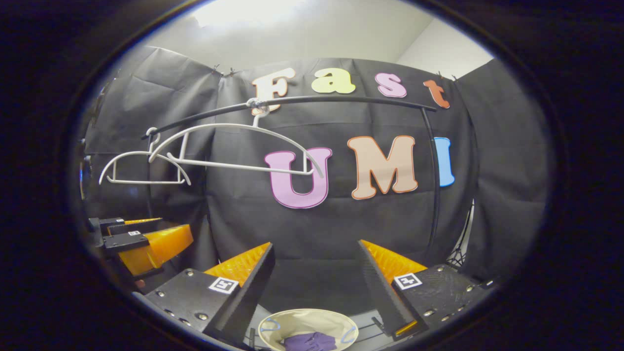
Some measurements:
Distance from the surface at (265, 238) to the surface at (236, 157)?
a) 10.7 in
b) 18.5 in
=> b) 18.5 in
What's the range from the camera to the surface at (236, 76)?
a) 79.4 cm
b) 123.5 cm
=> a) 79.4 cm
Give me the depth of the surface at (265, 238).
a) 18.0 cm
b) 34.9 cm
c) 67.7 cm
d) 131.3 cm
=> c) 67.7 cm
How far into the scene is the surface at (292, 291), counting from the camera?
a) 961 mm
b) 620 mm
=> b) 620 mm
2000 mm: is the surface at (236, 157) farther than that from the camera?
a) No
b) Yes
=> a) No
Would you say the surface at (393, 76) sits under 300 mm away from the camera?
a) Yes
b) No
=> b) No
